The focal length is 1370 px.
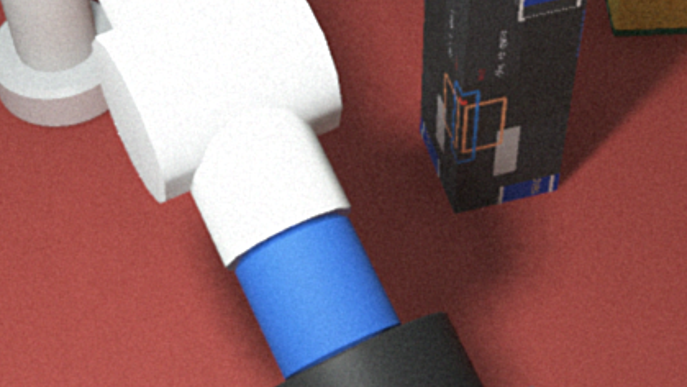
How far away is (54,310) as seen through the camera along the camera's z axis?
0.807 meters

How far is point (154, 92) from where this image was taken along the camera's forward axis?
1.666 feet

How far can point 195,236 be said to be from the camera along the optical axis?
83.9cm

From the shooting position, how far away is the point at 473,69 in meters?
0.743

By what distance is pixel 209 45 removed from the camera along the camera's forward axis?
51.7 centimetres

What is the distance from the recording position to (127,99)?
52.1 cm

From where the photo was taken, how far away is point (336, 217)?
52.4 cm

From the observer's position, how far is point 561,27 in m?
0.736
